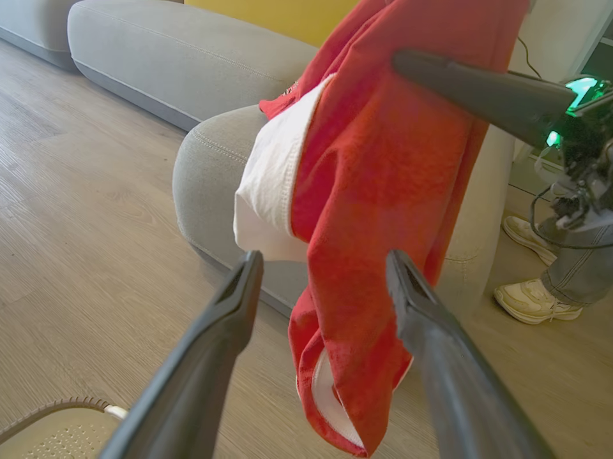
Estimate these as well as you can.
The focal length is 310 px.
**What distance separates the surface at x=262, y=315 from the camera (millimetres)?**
It's roughly 685 millimetres from the lens.

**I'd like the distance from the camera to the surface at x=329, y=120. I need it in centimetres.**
The surface at x=329, y=120 sits about 15.2 centimetres away.

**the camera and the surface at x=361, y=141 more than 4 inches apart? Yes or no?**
yes

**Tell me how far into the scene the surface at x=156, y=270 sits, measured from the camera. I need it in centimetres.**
Close to 73.6 centimetres.

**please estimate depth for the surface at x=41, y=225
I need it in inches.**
Somewhere near 30.7 inches.

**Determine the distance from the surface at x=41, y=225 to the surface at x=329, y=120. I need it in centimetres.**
89.9 centimetres or so.

